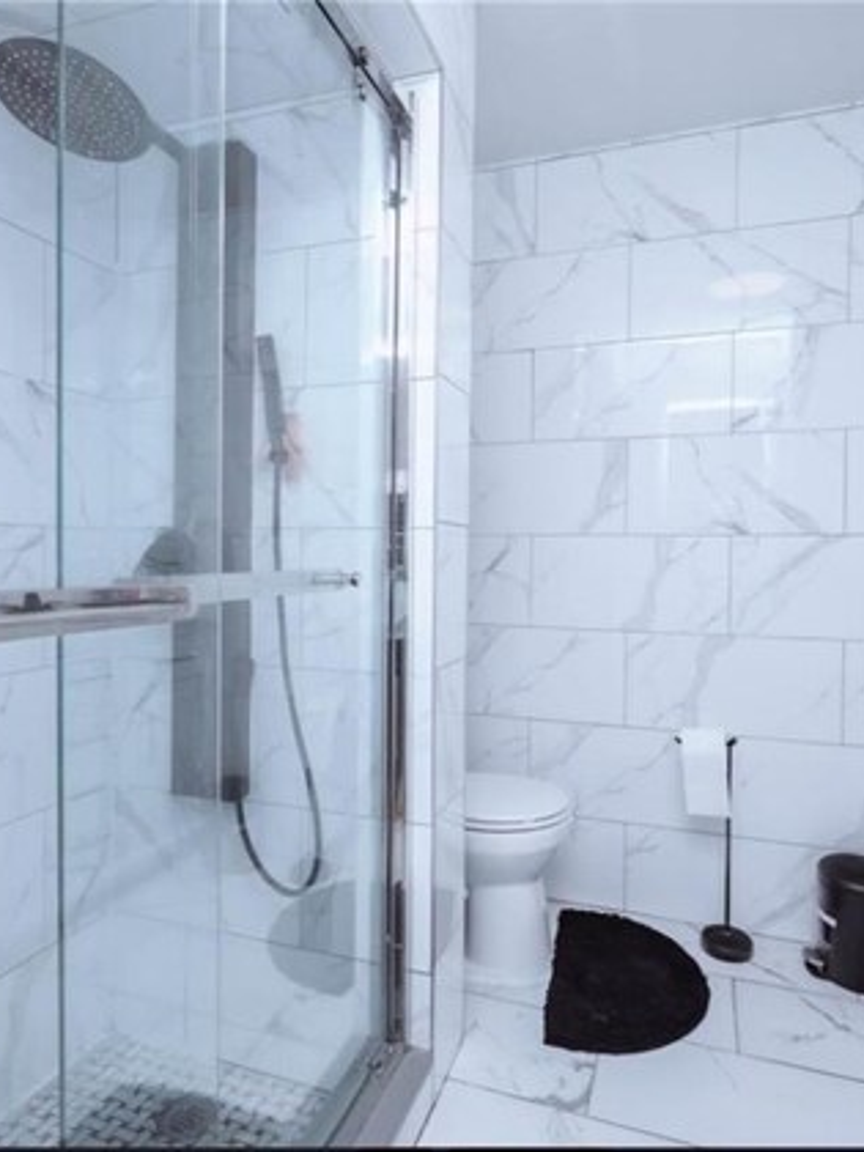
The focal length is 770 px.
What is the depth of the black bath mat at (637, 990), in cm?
138.6
